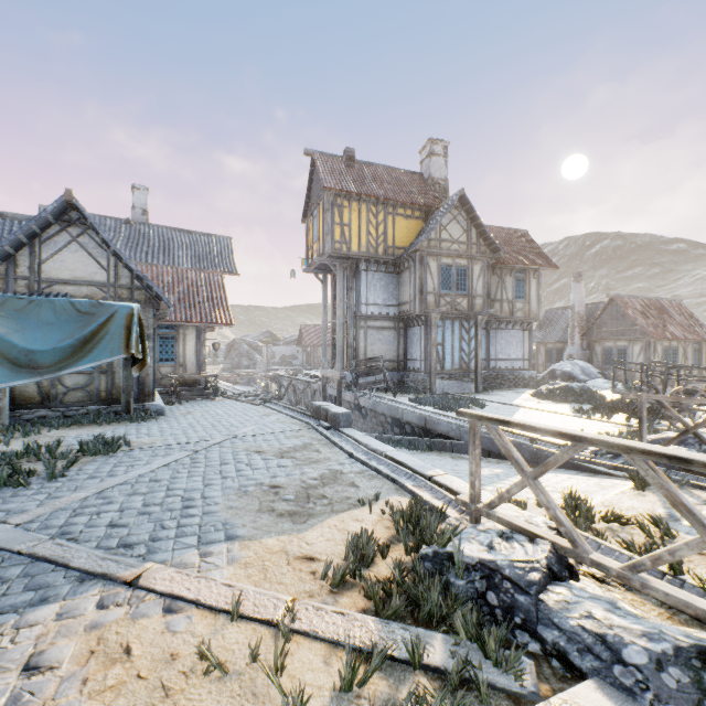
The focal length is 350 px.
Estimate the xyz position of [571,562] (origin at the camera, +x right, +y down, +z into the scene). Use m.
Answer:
(1.87, 1.79, 3.02)

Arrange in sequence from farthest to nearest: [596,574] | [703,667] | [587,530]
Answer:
[587,530] → [596,574] → [703,667]

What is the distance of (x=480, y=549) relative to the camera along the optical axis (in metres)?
3.08

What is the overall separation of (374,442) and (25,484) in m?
5.72

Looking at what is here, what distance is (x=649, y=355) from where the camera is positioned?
22.3m

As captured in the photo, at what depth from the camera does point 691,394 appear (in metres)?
10.1

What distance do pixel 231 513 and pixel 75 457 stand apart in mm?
4456

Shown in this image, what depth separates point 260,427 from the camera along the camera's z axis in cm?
948

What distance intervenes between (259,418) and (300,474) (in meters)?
5.28

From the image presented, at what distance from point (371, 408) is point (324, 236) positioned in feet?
28.8

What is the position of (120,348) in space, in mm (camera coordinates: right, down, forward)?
(-5077, -109, 7719)

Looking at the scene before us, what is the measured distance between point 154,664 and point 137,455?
5.51 meters

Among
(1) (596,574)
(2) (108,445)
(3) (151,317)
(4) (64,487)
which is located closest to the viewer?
(1) (596,574)

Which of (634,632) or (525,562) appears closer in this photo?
(634,632)

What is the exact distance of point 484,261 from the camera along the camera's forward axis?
18297 mm

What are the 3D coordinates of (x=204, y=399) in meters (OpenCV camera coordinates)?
(-6.28, 1.99, 14.95)

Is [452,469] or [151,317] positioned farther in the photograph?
[151,317]

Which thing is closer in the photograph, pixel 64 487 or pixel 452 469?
pixel 64 487

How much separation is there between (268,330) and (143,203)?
47.1 metres

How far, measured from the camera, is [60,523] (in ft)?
13.6

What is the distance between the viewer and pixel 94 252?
10.7m

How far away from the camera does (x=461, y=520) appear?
13.2ft

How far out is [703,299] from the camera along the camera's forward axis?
69875 mm
